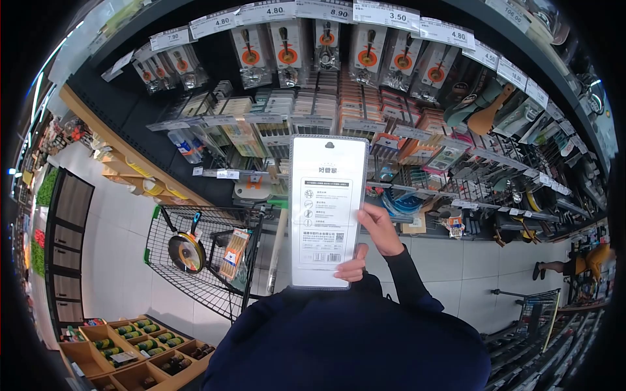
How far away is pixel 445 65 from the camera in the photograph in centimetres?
32.1

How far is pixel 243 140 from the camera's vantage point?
661 mm

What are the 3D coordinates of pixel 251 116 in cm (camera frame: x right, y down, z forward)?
(-16.8, -22.0, 45.7)

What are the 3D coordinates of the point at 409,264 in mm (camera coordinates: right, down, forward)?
(193, 128, 381)

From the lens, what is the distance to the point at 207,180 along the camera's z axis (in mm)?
966

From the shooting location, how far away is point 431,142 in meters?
0.591

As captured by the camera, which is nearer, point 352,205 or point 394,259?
point 352,205

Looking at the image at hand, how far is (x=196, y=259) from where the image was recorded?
1034mm

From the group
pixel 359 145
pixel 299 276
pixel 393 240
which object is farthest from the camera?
pixel 299 276

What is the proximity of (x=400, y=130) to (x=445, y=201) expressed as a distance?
1.111m

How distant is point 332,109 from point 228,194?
98.3 centimetres

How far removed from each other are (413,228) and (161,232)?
178.5 centimetres

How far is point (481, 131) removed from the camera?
43.7 cm

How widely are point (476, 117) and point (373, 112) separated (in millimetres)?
326

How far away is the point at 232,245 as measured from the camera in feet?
3.762

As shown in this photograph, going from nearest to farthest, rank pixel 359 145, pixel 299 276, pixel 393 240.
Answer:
pixel 359 145 < pixel 393 240 < pixel 299 276

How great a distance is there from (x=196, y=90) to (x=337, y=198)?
71.0cm

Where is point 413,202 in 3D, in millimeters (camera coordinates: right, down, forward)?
(646, -9, 1248)

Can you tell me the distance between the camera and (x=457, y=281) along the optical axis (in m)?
1.519

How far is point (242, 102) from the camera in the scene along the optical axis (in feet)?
1.729

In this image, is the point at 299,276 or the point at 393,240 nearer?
the point at 393,240

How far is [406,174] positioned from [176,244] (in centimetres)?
142.7
